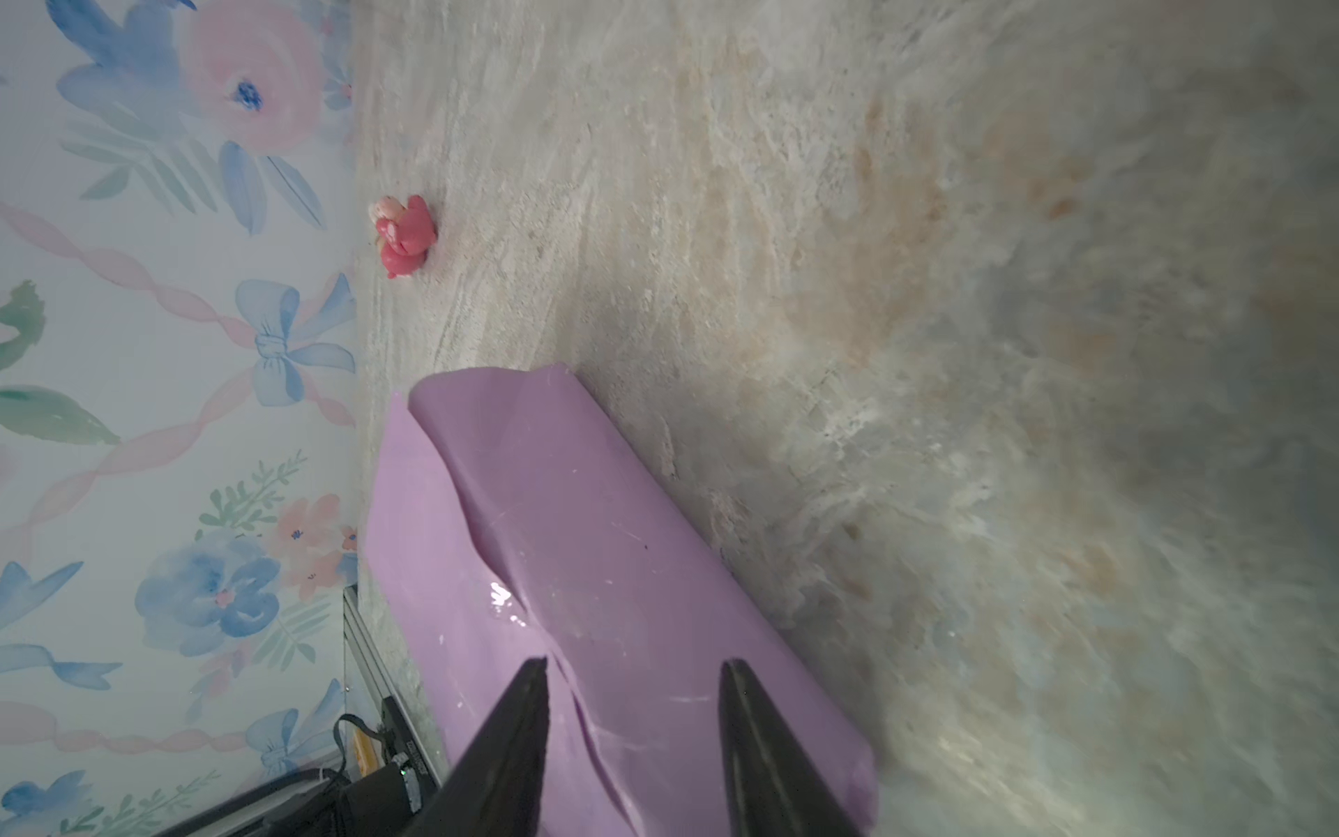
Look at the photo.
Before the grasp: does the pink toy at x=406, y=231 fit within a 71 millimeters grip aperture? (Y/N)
Y

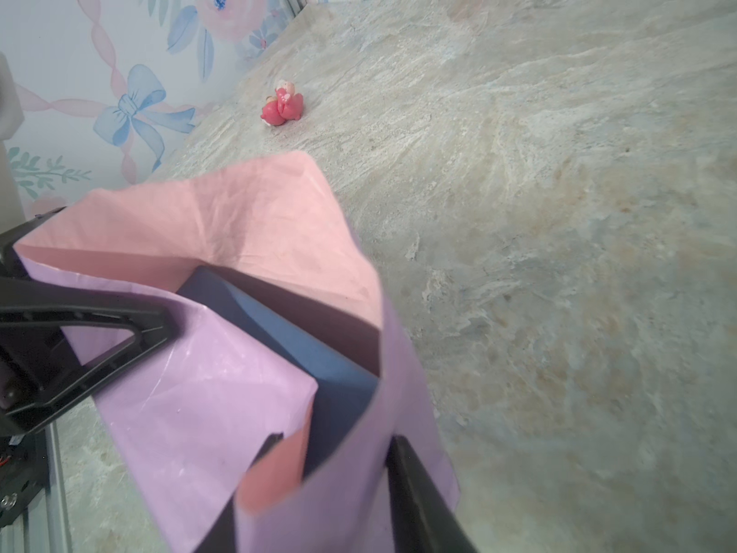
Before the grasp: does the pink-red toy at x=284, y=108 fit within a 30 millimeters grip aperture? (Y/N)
N

